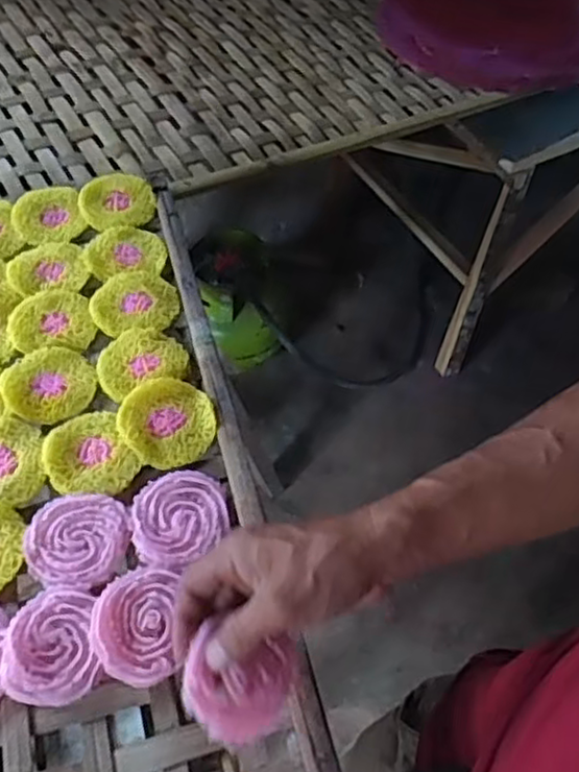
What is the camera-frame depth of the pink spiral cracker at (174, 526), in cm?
55.3
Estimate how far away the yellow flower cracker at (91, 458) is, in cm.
57.7
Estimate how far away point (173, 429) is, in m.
0.593
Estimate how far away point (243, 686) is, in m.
0.425
